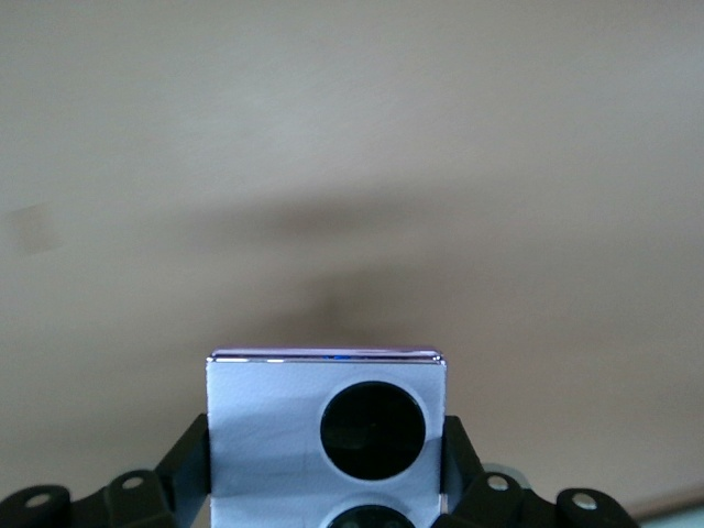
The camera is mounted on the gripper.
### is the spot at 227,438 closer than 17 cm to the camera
Yes.

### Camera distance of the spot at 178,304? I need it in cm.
About 29.9 cm.

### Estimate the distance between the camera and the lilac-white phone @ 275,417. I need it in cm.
About 12.7 cm.

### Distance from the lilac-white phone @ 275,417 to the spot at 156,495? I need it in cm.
About 3.6 cm.

